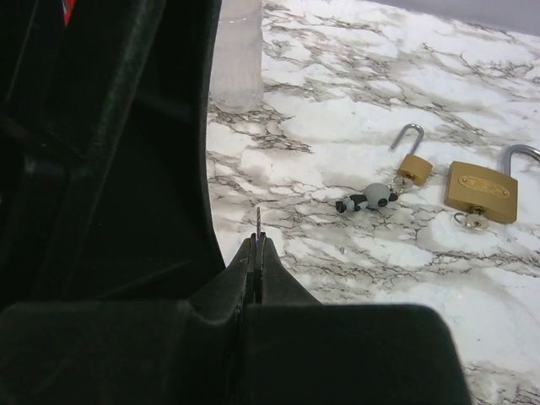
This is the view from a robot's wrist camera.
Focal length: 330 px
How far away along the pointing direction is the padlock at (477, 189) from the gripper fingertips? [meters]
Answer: Looks like 0.141 m.
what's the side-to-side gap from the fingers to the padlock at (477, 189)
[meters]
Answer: 0.212 m right or so.
